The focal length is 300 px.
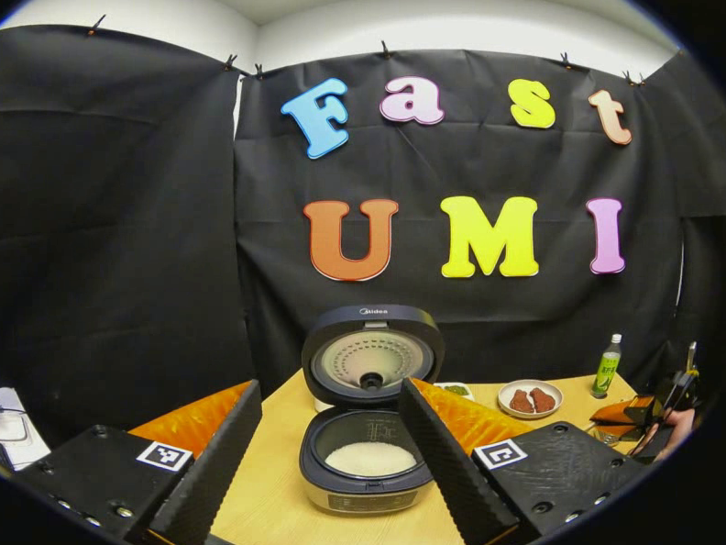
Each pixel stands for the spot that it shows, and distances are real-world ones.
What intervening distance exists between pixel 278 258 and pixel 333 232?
0.224m

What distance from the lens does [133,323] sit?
2.062ft

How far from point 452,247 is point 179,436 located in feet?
2.998

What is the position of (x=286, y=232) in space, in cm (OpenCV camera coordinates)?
(-27.0, -15.9, 100.1)

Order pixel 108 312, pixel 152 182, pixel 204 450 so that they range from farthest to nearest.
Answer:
pixel 152 182, pixel 108 312, pixel 204 450

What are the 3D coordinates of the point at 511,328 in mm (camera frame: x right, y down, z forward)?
(487, 210, 860)

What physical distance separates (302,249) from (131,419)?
2.917 ft

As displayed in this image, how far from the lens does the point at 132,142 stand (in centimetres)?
56.0

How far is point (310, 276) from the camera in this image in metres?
1.001

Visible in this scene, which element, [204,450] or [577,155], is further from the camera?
[577,155]

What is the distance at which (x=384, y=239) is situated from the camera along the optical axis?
953 mm

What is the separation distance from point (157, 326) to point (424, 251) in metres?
0.878

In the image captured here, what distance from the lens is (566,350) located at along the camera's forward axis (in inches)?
31.53

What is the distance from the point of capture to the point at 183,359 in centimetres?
77.9

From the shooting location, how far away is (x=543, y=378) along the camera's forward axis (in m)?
0.829

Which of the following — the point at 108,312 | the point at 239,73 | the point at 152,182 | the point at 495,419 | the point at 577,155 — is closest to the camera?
the point at 495,419

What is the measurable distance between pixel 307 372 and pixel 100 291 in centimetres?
61.1

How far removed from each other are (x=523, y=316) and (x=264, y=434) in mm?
841

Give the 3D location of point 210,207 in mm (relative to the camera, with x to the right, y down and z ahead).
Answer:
(-517, -247, 875)

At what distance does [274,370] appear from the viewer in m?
1.063

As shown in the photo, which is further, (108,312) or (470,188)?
(470,188)

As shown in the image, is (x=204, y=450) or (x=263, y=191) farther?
(x=263, y=191)

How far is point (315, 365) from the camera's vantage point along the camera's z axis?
44.7cm
